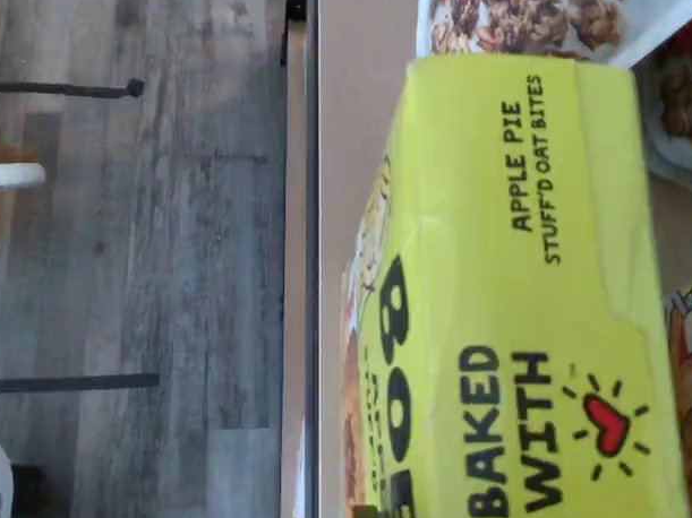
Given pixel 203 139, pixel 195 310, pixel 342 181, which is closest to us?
pixel 342 181

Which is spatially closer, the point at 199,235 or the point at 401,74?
the point at 401,74

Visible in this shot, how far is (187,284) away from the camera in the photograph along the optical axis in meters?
1.019

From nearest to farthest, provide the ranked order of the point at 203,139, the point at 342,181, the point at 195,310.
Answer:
the point at 342,181, the point at 195,310, the point at 203,139

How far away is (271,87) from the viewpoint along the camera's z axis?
3.763 feet

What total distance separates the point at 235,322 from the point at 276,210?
7.54 inches

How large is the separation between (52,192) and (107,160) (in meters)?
0.094

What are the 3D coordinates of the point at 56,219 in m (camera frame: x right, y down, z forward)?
(-0.431, -0.058, 1.029)

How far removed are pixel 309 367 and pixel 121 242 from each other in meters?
0.797

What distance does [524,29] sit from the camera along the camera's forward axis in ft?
0.764

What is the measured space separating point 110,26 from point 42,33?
0.107 meters

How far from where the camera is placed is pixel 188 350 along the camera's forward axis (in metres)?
0.987

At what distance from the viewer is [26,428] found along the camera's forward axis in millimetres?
928

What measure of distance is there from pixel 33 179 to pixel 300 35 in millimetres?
453

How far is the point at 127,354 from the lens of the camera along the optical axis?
97.5cm

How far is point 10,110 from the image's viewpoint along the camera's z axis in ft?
3.548

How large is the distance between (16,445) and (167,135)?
0.503 metres

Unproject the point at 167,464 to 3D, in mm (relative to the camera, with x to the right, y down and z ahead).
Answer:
(-243, 279, 932)

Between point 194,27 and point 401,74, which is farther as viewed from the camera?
point 194,27

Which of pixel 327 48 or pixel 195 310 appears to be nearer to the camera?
pixel 327 48

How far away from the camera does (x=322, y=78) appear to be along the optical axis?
0.316 m

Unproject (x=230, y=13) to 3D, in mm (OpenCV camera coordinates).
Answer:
(-198, -421, 1186)

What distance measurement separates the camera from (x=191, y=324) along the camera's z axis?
1.000m
